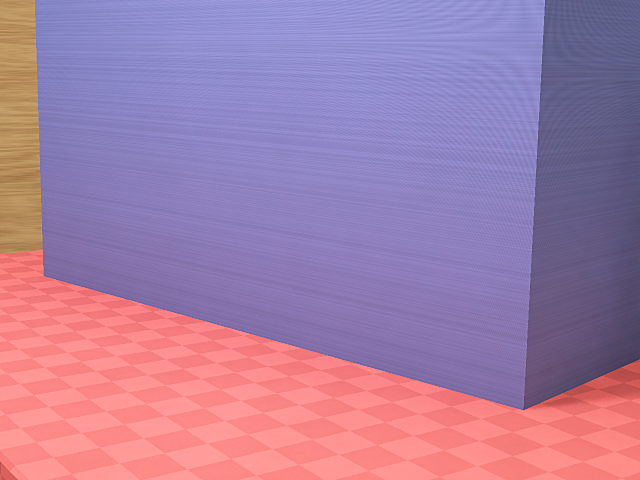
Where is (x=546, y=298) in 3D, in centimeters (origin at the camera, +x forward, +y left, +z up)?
(47.2, -10.4, -2.7)

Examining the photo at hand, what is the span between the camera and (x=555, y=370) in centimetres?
48.7

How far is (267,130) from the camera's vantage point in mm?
563

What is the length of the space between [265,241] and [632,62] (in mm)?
216

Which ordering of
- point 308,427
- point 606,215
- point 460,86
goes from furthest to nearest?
point 606,215
point 460,86
point 308,427

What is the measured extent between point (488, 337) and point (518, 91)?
0.376 feet

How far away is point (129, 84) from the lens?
0.643m

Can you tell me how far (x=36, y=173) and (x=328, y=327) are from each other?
2703mm

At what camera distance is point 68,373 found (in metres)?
0.514

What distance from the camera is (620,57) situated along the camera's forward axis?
0.494 meters

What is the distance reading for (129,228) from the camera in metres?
0.660

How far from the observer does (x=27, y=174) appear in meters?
3.089

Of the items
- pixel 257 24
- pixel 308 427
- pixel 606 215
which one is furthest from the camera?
pixel 257 24

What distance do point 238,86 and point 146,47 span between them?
86 millimetres

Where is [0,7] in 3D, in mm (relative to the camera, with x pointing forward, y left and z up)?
(2979, 929, 676)

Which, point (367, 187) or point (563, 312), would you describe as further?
point (367, 187)

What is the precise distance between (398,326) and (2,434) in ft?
0.644

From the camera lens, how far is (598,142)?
0.489 m

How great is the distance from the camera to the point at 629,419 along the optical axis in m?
0.460

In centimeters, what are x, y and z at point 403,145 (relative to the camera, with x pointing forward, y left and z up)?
(50.0, -4.1, 4.6)

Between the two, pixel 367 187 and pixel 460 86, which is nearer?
pixel 460 86

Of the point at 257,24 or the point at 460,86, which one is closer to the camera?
the point at 460,86

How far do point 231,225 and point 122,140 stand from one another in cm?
11.2
